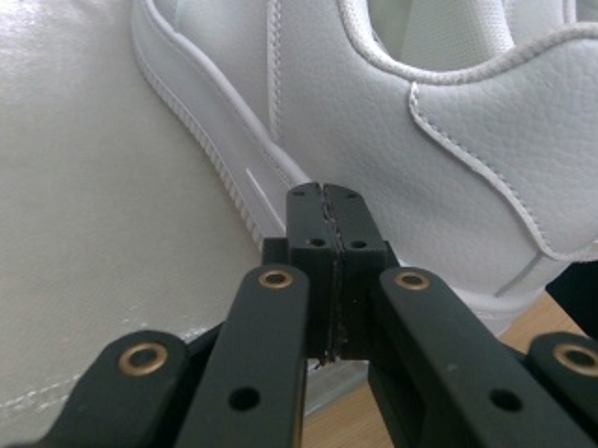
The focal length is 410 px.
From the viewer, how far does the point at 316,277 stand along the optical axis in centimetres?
8.6

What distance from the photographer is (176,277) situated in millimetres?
341

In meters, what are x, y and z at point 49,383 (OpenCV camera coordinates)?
(-0.160, 0.103, 0.257)

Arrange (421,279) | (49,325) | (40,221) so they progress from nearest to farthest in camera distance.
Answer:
(421,279), (49,325), (40,221)

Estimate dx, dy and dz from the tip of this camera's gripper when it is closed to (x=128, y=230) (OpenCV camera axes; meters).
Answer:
(-0.157, 0.004, 0.238)

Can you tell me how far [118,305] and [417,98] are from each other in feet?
0.93

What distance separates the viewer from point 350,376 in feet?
1.13

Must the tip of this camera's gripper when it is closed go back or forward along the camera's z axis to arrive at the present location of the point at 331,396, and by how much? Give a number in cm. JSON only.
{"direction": "forward", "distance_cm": 21.6}

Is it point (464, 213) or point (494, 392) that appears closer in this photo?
point (494, 392)

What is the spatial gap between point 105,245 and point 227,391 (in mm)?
320

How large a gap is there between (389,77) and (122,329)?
0.899 ft

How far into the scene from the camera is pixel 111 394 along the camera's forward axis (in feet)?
0.17

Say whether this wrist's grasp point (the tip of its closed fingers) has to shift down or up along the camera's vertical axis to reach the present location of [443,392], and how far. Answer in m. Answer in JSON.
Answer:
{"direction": "down", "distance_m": 0.020}

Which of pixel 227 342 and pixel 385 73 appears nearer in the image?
pixel 227 342

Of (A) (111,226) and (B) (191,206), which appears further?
(B) (191,206)

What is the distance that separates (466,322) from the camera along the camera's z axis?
6.5cm

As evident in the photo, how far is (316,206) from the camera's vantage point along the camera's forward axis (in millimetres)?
102

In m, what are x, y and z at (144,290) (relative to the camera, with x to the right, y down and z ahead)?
(-0.123, 0.053, 0.322)

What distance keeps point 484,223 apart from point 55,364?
28.0 centimetres

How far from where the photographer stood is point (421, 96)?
94 millimetres

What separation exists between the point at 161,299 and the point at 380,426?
0.21 meters

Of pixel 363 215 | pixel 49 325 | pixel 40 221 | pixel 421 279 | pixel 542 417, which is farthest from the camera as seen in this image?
pixel 40 221

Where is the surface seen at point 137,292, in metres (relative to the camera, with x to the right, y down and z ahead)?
(-0.128, 0.054, 0.319)

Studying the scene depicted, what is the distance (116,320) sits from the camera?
299 millimetres

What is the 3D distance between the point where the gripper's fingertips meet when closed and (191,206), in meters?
0.30

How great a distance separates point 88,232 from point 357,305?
31.0 centimetres

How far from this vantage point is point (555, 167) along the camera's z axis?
0.10 metres
